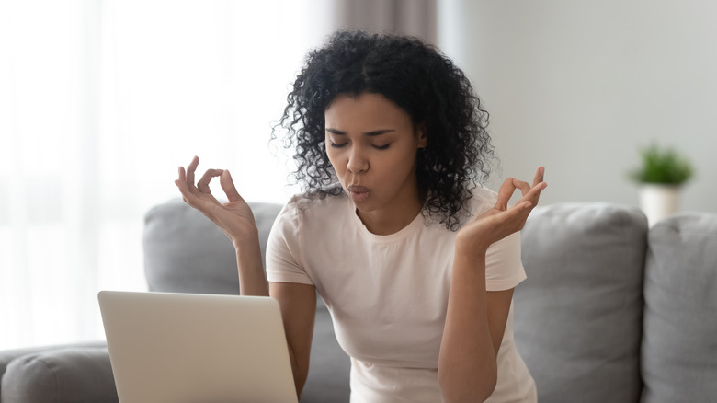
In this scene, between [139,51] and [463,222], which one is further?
[139,51]

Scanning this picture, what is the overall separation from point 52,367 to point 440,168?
0.87m

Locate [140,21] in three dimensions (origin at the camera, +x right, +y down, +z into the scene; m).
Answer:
(-0.84, -0.69, 2.80)

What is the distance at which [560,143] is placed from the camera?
12.7ft

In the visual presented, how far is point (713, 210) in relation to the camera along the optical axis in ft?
11.5

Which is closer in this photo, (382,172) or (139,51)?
(382,172)

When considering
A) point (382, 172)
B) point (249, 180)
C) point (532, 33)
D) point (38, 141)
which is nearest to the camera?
point (382, 172)

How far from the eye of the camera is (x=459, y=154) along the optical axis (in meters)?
1.29

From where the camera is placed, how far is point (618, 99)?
12.1 feet

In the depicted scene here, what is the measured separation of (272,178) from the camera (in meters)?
3.17

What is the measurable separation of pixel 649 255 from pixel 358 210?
0.66 metres

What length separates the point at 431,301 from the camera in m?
1.31

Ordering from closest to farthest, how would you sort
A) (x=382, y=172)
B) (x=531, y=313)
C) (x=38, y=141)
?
(x=382, y=172) < (x=531, y=313) < (x=38, y=141)

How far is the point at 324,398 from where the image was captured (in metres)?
1.79

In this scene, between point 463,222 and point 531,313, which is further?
point 531,313

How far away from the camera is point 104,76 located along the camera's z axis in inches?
109

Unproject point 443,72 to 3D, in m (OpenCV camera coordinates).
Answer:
(0.15, -0.22, 1.25)

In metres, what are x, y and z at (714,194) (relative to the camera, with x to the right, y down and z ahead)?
(1.72, -0.03, 3.49)

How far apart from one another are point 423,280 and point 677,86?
9.06 ft

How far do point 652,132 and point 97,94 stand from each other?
262 centimetres

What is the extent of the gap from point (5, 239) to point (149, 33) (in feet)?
3.07

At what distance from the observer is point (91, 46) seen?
2.70m

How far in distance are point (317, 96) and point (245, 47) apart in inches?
75.0
